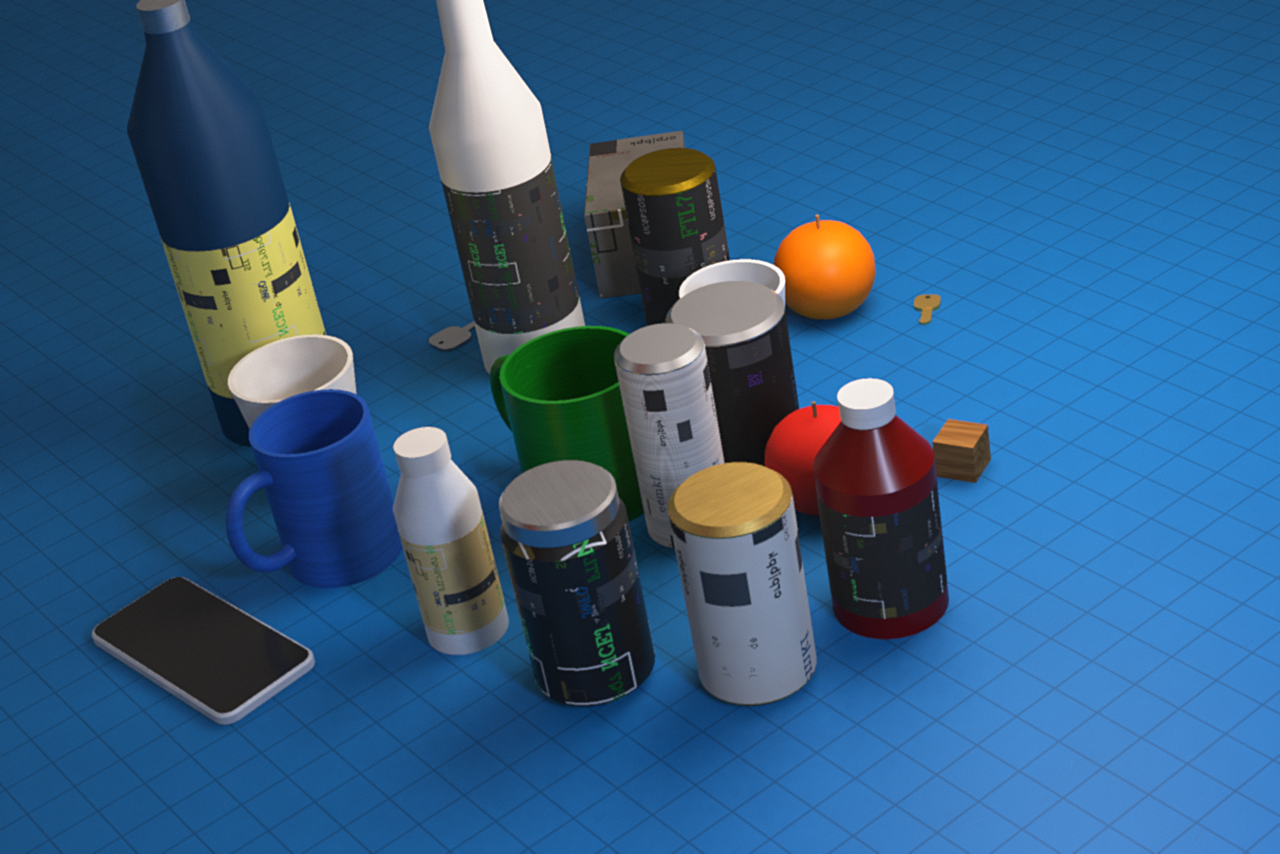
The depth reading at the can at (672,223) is 1.45 meters.
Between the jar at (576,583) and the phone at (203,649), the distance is 0.27 meters.
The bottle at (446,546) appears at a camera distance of 1.21 meters.
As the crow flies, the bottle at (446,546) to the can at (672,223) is 0.35 meters.
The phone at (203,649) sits 1.28 meters from the camera.
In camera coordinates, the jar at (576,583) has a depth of 1.14 meters.
